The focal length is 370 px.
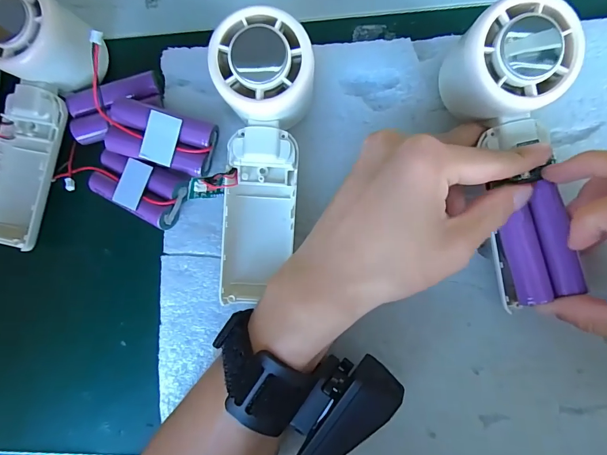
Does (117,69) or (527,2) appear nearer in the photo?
(527,2)

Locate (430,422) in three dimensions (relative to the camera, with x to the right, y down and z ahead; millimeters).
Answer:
(77, 118, 222)

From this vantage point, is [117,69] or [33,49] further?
[117,69]

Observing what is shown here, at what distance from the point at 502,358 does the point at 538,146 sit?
4.93 inches

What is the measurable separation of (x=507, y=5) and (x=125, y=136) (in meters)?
0.231

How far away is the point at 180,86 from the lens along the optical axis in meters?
0.260

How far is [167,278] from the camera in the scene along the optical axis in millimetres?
255

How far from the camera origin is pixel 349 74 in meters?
0.250

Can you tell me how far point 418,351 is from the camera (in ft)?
0.745

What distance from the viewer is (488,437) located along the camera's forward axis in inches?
8.51

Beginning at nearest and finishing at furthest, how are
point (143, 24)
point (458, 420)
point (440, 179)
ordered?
1. point (440, 179)
2. point (458, 420)
3. point (143, 24)

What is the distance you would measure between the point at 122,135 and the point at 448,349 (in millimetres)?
248

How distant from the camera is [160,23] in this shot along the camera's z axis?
0.942 ft

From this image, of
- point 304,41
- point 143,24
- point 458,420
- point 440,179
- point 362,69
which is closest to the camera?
point 440,179

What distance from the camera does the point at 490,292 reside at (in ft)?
0.741

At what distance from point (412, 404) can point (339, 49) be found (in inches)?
9.13

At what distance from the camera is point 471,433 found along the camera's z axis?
21.8cm

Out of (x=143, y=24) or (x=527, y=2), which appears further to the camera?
(x=143, y=24)

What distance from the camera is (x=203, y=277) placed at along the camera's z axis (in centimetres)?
24.9

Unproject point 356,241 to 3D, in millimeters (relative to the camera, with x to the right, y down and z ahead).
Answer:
(25, 7, 174)

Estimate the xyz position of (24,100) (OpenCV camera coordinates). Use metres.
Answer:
(-0.185, -0.084, 0.255)

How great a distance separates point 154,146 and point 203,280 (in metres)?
0.091

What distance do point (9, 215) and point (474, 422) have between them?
13.23 inches
